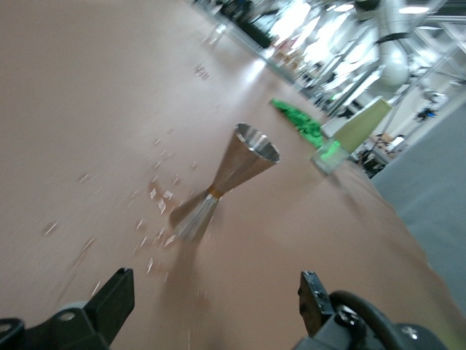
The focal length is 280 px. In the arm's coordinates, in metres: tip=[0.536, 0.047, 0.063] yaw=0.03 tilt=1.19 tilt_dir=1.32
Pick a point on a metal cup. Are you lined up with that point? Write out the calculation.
Metal cup: at (231, 175)
Going straight down, the gripper lands at: (164, 338)
Error right in the picture: about -0.008 m, ignoring height (the point only appears right of the landing spot because of the viewpoint)
Error up in the picture: about 0.083 m
Picture right, in the arm's axes = (cos(yaw), sin(yaw)) = (cos(0.03), sin(0.03)) = (1.000, 0.030)
Picture up, in the arm's axes = (-sin(yaw), cos(yaw)) = (-0.030, 1.000)
Move = error right * picture right + error up * picture up = -0.008 * (1.000, 0.030) + 0.083 * (-0.030, 1.000) = (-0.010, 0.083) m
New position = tip + move = (0.536, 0.047) + (-0.010, 0.083) = (0.526, 0.130) m
Length of the move = sqrt((-0.010)^2 + 0.083^2) = 0.084 m
Lined up (within 0.02 m)? 0.084 >= 0.02, so no
